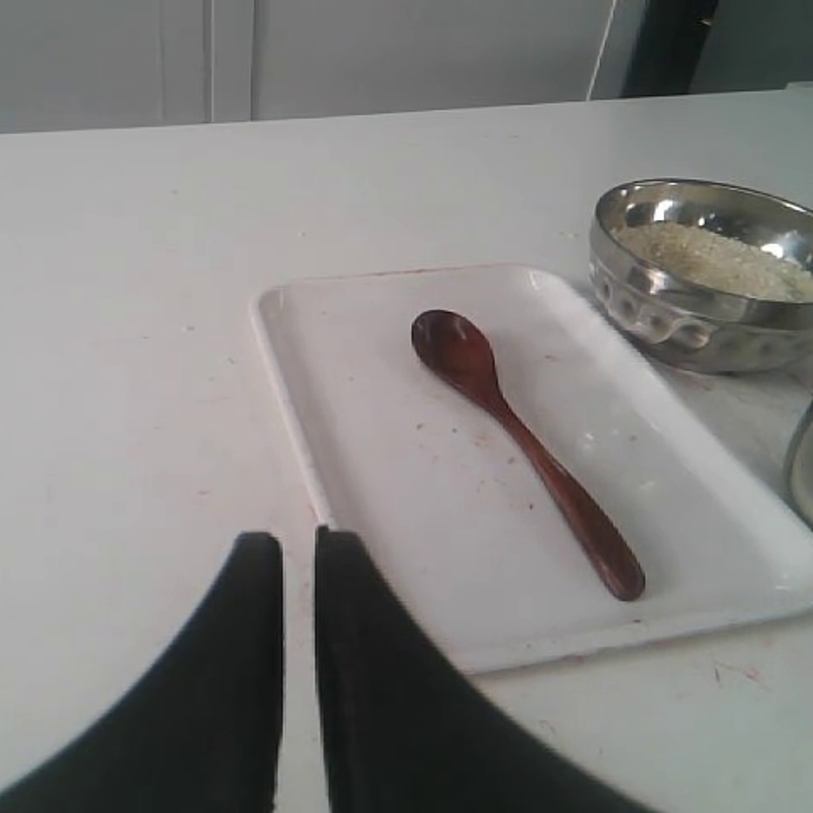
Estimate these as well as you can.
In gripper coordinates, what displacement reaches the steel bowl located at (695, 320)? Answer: 224 millimeters right, 65 millimeters down and 341 millimeters forward
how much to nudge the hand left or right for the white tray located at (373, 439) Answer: 44 millimeters right
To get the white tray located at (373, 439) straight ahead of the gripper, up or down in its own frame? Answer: Down
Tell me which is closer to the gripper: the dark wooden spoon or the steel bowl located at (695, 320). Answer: The dark wooden spoon
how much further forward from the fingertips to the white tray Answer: Roughly 291 millimeters
